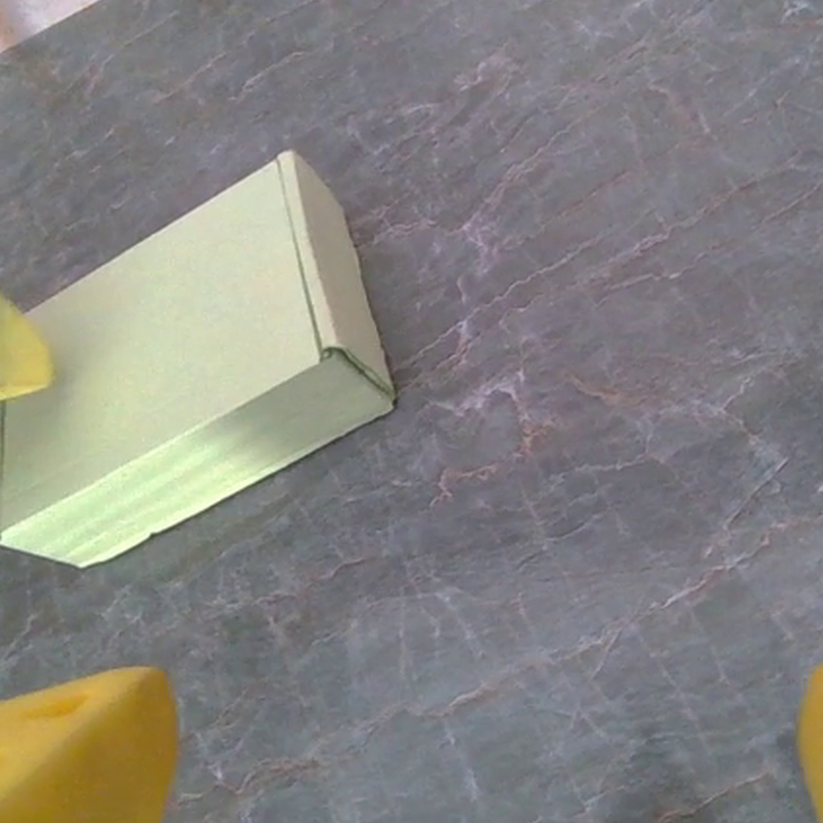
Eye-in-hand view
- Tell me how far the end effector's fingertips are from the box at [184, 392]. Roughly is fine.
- 20 centimetres
